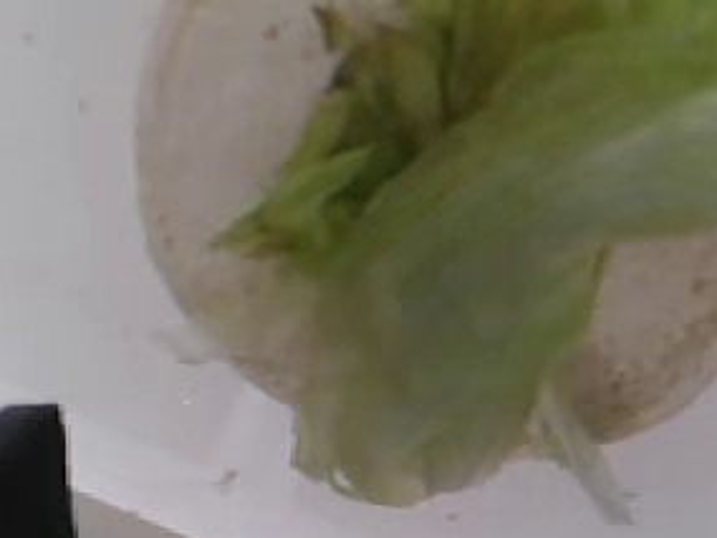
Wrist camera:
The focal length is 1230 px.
- distance camera to the surface at (x=551, y=311) (mm): 148
- can see the ruffled green lettuce leaf: Y
